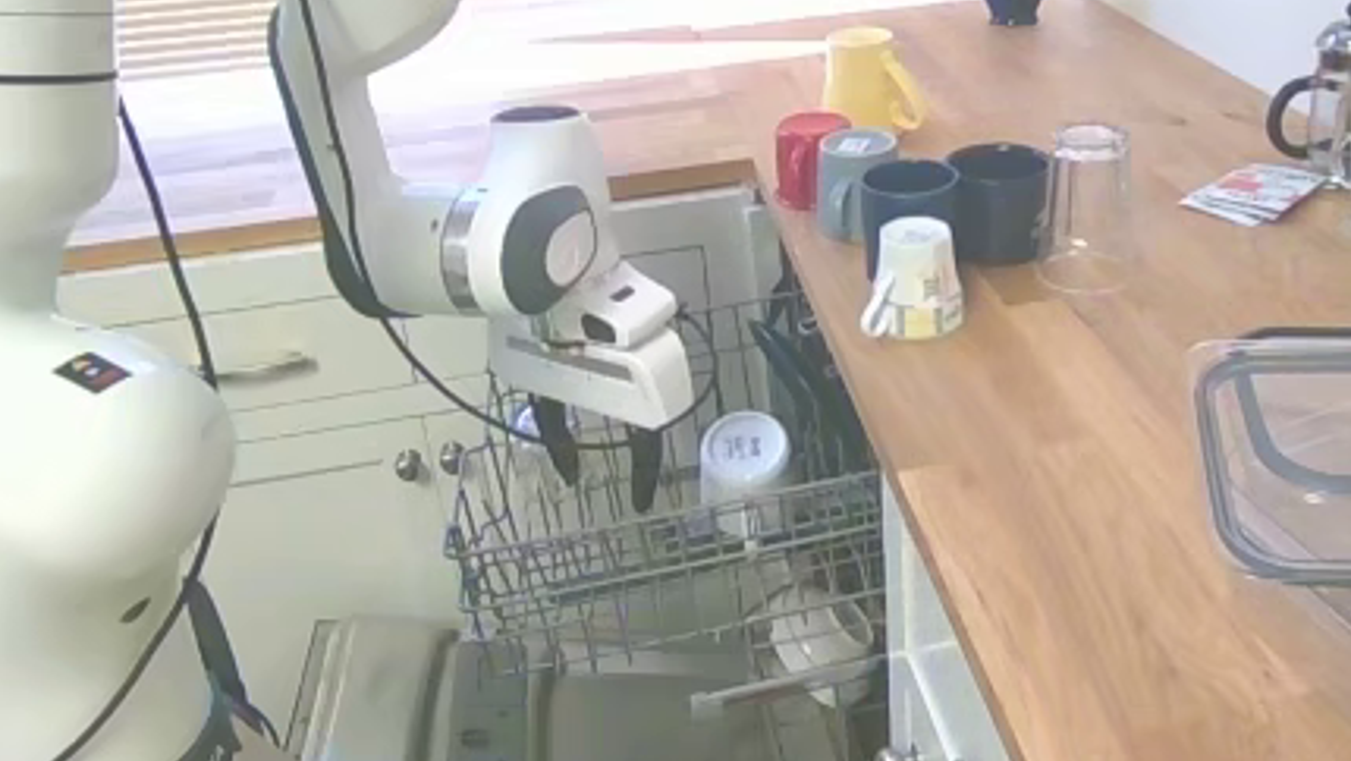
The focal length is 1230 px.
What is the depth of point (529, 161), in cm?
88.6
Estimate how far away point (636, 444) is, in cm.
100.5
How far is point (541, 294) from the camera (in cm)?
85.8
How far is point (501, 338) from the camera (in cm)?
104.1
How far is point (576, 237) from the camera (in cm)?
88.6
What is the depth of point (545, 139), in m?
0.902
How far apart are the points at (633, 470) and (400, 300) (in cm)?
25.6
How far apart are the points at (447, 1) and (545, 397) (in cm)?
42.4
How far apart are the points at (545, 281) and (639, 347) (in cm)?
11.9
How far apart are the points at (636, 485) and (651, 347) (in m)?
0.147
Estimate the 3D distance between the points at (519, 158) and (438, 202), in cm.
6.5
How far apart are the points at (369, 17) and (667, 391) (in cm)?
37.9
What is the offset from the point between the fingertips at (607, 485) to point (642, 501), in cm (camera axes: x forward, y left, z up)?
-3.6, -3.5, -0.5
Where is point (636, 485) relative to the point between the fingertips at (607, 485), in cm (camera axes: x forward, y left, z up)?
-4.1, -3.1, 0.9
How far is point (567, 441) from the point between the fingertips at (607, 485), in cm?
5.2
